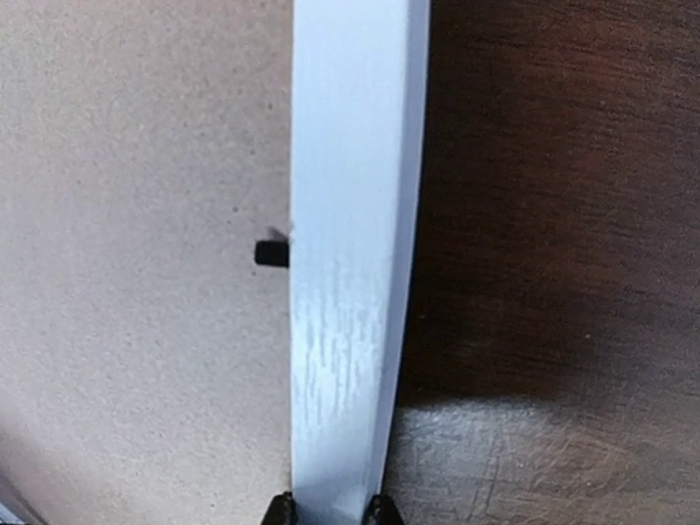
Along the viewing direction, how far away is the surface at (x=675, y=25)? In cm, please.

6.5 centimetres

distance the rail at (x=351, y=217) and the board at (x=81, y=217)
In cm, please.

9.5 centimetres

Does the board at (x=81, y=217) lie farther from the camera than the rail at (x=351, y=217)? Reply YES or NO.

YES

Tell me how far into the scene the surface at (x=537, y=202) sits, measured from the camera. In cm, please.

8.6 centimetres

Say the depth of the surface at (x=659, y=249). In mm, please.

81 millimetres

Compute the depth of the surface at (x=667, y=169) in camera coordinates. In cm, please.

7.5 centimetres

